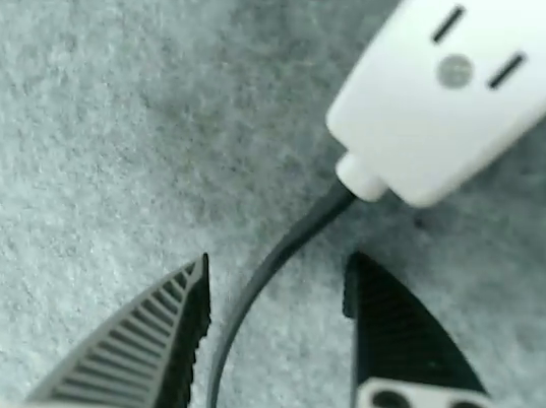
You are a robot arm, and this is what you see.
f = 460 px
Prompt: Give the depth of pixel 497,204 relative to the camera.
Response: 8.5 centimetres

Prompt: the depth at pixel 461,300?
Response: 9.4 centimetres

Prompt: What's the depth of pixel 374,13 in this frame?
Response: 8.1 centimetres

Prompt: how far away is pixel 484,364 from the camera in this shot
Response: 9.7 centimetres

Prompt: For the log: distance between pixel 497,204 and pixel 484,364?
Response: 3.5 centimetres

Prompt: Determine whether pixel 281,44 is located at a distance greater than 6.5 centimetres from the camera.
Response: yes

